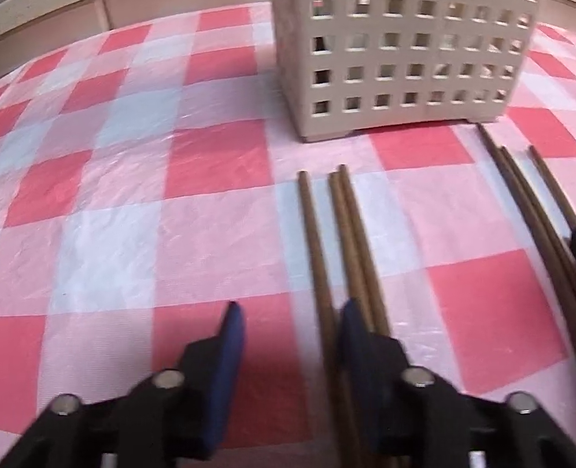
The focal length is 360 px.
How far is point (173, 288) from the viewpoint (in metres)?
0.14

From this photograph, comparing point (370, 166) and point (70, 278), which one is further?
point (370, 166)

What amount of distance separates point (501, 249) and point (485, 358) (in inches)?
2.17

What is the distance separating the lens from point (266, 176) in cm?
17.7

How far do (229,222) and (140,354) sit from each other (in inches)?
2.76

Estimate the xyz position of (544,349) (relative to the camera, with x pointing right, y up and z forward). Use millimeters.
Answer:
(106, -49, 115)

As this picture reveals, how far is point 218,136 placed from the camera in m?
0.20

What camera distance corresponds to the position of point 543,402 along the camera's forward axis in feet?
0.33

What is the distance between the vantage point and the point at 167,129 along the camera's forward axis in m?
0.21

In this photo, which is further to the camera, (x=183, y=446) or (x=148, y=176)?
(x=148, y=176)

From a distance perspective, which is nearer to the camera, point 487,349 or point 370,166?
point 487,349

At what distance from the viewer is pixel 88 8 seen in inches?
12.26

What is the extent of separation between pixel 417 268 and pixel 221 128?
13.5cm

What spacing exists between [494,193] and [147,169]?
188 mm

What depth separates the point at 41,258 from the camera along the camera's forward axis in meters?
0.15

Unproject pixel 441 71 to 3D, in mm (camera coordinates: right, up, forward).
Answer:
(83, 88, 166)

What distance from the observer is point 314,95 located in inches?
6.49
